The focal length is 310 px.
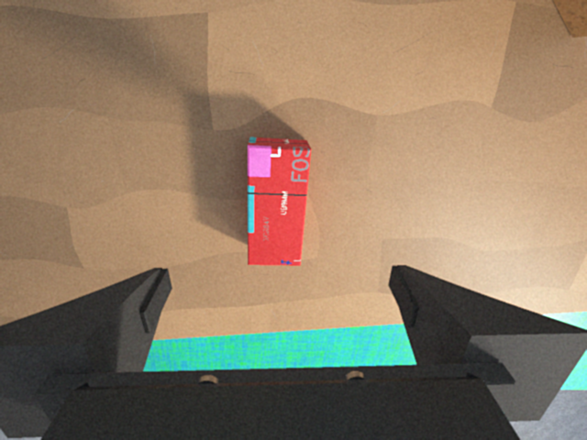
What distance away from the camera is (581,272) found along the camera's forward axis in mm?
212

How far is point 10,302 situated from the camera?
0.191m

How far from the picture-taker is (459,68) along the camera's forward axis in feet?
0.486

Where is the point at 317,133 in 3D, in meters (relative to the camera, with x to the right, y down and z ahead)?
(0.012, -0.044, 0.157)

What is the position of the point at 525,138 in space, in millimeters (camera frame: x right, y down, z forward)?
(125, -44, 166)

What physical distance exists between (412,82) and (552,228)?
13.5 cm

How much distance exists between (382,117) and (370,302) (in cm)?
12.2

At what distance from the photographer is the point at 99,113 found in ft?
0.480

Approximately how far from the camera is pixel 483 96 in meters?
0.155

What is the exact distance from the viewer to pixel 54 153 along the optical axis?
15.3 cm

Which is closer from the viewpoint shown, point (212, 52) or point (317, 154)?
point (212, 52)

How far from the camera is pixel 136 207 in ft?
0.553

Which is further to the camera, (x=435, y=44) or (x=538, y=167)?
(x=538, y=167)

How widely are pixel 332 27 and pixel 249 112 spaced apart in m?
0.053

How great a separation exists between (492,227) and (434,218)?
0.039 meters

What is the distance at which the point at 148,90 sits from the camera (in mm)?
143
